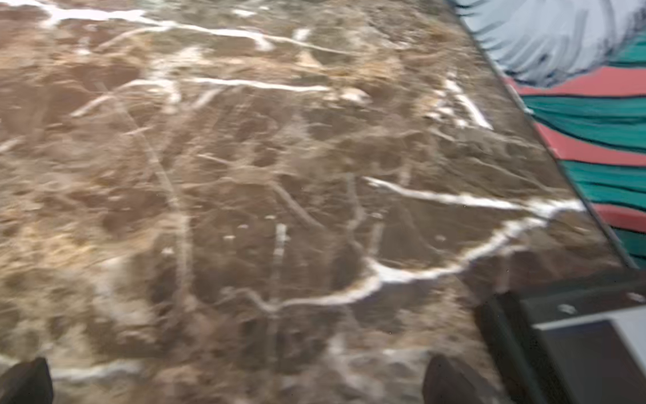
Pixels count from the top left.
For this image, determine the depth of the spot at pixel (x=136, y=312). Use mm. About 136 millimeters.
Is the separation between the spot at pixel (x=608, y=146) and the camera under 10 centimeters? no
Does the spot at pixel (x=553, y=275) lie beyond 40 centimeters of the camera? no
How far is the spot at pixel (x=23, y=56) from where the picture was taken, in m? Looks like 0.165 meters.
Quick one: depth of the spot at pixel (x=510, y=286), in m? 0.200 meters or so.
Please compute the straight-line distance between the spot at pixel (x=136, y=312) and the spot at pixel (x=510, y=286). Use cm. Somewhere around 16.2 centimeters.
